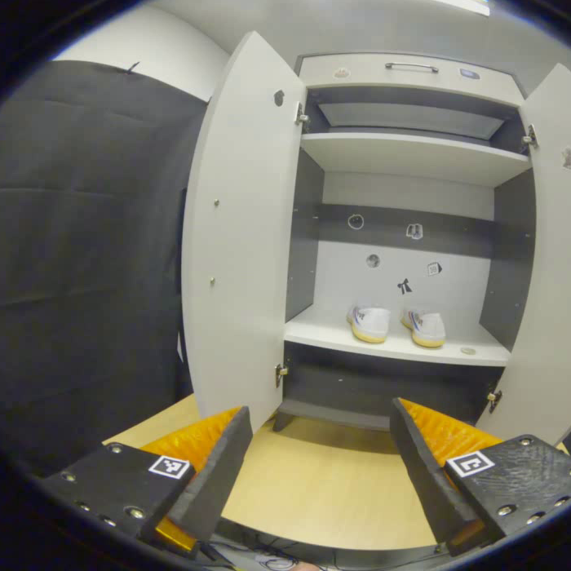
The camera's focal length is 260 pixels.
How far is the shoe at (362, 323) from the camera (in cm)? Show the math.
Actual span: about 9.2 cm
Edge pixels: (348, 321), (388, 327)
Apparent span = sqrt((388 - 348)^2 + (327 - 321)^2) = 40 px
Depth = focal length * actual span / apparent span = 260 * 9.2 / 40 = 59.8 cm
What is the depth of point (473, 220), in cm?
66.6
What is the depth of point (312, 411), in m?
0.63
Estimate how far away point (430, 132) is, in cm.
63.0
